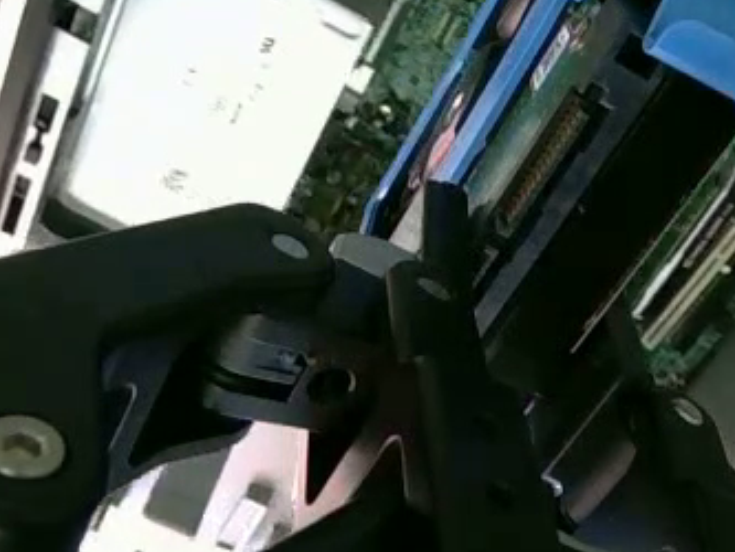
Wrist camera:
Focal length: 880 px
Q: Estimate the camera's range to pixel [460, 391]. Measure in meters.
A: 0.093 m.
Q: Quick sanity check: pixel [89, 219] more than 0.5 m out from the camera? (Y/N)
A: N.
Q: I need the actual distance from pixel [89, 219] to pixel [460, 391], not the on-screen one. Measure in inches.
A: 10.9 in.
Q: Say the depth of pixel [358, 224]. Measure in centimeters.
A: 47.4 cm.
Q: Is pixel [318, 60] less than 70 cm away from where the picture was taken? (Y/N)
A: Y.
